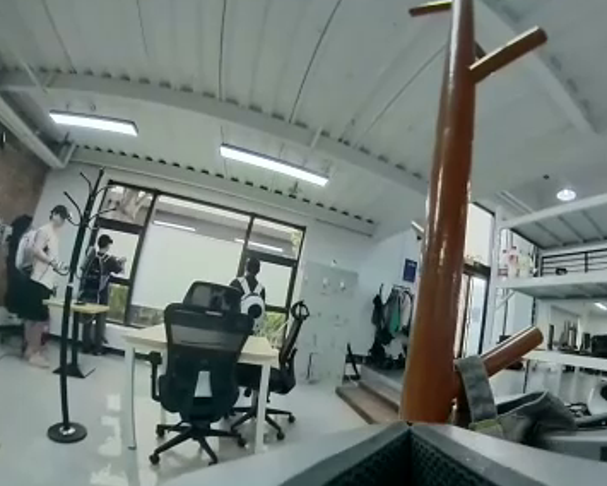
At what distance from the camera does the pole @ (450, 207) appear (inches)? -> 5.9
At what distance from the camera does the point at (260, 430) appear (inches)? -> 61.6
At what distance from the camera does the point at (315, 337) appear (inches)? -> 149.2
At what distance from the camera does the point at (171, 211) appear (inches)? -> 173.4
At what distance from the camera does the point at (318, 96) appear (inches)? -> 89.3
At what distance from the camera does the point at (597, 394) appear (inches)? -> 22.2
